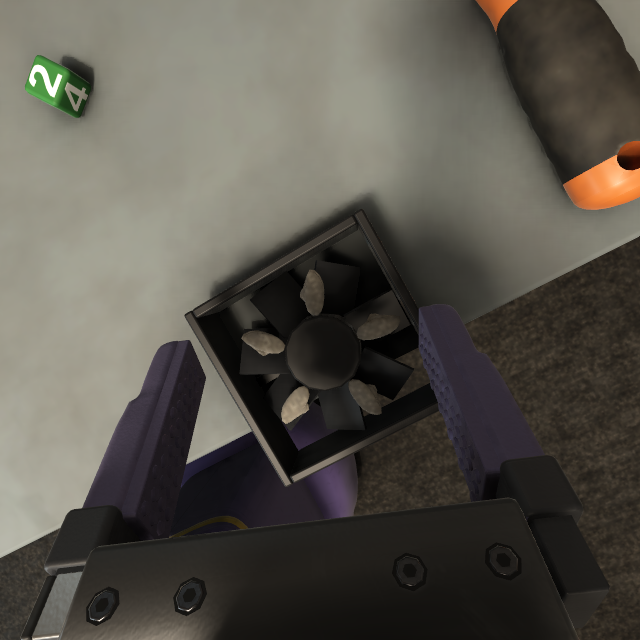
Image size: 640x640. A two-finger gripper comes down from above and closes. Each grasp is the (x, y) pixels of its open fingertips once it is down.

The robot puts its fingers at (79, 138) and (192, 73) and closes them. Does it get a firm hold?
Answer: No

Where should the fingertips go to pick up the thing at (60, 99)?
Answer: [[14, 123], [126, 67]]

